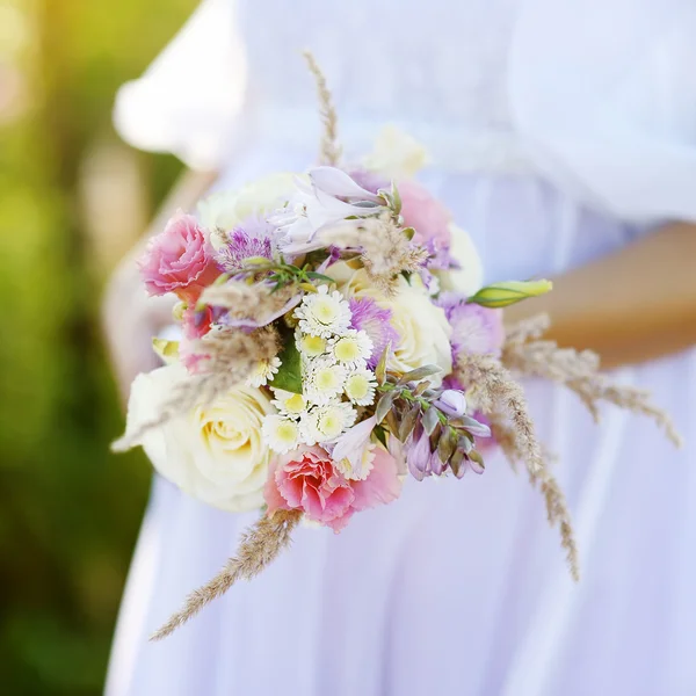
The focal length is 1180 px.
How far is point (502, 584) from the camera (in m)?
0.839
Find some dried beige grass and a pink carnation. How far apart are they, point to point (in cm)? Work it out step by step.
Dried beige grass: at (577, 374), depth ≈ 63.4 cm
Pink carnation: at (328, 486), depth ≈ 59.5 cm
Offset in the image plane ≈ 14.4 cm
Depth offset = 63.4 - 59.5 = 3.9 cm
Total distance = √(offset in the image plane² + depth offset²) = √(14.4² + 3.9²) = 14.9 cm
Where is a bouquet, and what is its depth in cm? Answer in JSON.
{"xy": [338, 352], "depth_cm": 58.1}
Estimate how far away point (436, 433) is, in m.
0.577
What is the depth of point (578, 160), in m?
0.776
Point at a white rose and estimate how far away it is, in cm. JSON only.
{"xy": [205, 441], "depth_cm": 61.8}
